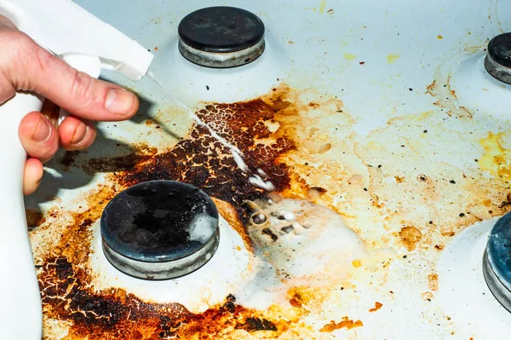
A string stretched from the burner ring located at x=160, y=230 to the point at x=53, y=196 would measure 0.112 m.
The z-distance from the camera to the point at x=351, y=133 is 0.737 m.
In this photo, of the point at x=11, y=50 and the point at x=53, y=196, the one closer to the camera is the point at x=11, y=50.
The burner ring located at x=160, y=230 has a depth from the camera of 0.609 m.
